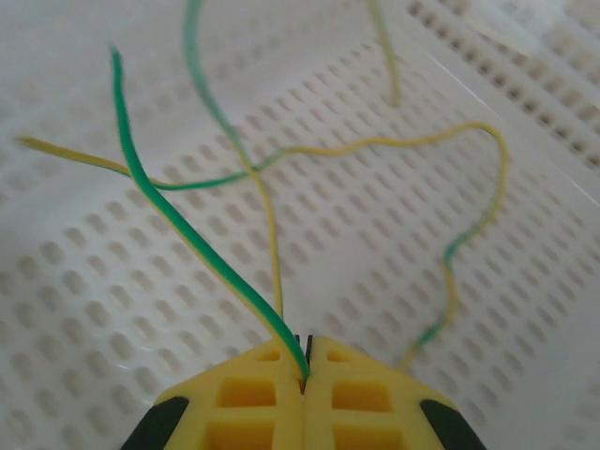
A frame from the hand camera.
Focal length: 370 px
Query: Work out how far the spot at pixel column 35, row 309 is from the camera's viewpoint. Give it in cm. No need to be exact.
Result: Looks like 13 centimeters.
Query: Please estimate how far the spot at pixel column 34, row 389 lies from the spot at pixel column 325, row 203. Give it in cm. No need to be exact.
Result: Roughly 13 centimeters in a straight line.
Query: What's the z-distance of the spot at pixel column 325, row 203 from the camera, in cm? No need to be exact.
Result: The camera is 17 centimeters from the spot at pixel column 325, row 203.
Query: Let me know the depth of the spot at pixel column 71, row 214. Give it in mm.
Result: 148 millimeters.
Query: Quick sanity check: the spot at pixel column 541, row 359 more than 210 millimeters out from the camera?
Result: no
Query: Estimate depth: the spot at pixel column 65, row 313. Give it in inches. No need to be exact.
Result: About 5 inches from the camera.
